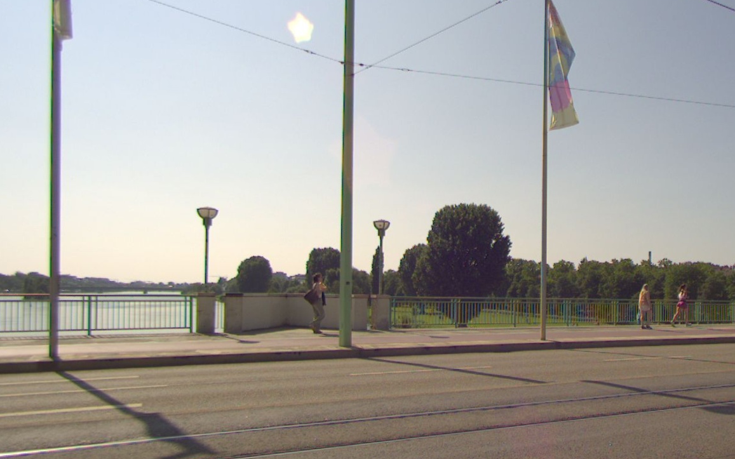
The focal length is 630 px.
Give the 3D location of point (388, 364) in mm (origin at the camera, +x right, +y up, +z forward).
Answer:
(426, -2539, 12250)

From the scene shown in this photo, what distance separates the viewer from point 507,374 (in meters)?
10.4

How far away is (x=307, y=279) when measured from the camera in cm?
1907

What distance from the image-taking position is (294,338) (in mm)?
16020

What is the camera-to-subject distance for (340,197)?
51.4 feet

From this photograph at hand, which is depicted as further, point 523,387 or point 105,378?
point 105,378

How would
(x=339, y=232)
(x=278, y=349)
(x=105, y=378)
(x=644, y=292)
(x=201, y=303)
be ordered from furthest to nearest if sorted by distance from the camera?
1. (x=644, y=292)
2. (x=201, y=303)
3. (x=339, y=232)
4. (x=278, y=349)
5. (x=105, y=378)

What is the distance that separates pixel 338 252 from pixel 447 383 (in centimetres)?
663

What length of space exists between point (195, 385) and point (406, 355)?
5.37 meters

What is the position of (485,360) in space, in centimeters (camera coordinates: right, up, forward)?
(238, -255, 1233)

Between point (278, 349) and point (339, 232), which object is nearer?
point (278, 349)

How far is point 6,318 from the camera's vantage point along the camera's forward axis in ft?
56.3

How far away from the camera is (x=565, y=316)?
2353 cm

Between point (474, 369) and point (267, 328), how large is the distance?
9005 millimetres

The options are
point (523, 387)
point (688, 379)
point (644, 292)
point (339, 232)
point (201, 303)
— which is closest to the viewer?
point (523, 387)

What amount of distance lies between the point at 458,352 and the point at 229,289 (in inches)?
305

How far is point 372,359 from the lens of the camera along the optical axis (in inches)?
508

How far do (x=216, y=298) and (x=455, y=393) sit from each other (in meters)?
12.7

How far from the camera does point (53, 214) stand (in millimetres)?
13538

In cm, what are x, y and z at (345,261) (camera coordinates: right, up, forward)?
(-48, -77, 1554)

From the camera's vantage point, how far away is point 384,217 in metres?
20.9

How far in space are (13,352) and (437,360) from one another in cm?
817

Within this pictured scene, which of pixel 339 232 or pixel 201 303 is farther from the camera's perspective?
pixel 201 303
